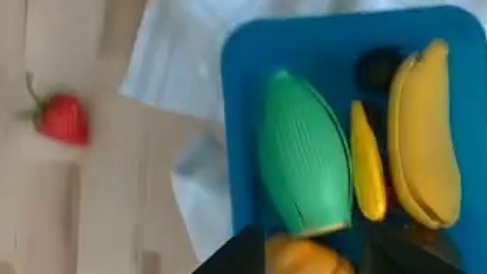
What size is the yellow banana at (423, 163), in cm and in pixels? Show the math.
Real span ≈ 9.1 cm
Endpoints: (413, 55), (430, 226)
Apparent span = √((430 - 413)² + (226 - 55)²) = 172 px
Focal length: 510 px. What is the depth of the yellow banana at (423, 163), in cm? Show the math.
Distance = focal length × real span / apparent span = 510 × 9.1 / 172 = 27.0 cm
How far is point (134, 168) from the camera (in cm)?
33.5
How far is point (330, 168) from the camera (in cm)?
26.4
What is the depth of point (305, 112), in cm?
26.9
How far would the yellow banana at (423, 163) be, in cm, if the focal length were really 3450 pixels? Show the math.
Distance = focal length × real span / apparent span = 3450 × 9.1 / 172 = 182.5 cm
